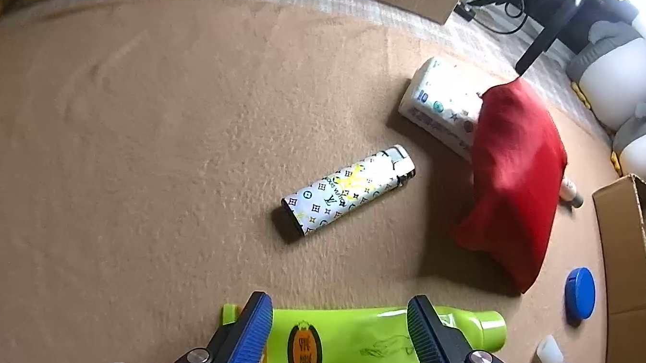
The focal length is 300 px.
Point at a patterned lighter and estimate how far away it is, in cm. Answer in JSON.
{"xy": [348, 191], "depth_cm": 18.0}
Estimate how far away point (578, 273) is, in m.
0.225
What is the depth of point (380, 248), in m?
0.186
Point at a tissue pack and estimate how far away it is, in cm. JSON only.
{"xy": [439, 105], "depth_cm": 20.7}
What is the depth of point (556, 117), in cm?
33.4
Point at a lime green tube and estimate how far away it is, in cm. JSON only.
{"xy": [362, 350], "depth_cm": 13.6}
